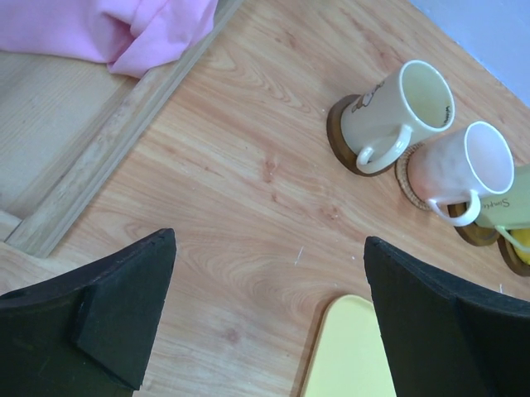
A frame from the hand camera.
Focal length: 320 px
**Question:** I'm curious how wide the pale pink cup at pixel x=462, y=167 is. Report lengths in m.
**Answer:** 0.117 m.

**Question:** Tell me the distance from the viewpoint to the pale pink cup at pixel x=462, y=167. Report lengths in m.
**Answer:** 0.355 m.

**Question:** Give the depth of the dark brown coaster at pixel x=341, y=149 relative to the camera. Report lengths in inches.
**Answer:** 15.3 in.

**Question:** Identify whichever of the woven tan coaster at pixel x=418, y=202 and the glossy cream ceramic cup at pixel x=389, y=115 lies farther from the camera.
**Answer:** The woven tan coaster.

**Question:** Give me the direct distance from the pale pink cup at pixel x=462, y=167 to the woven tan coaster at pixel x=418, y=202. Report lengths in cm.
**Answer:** 8.7 cm.

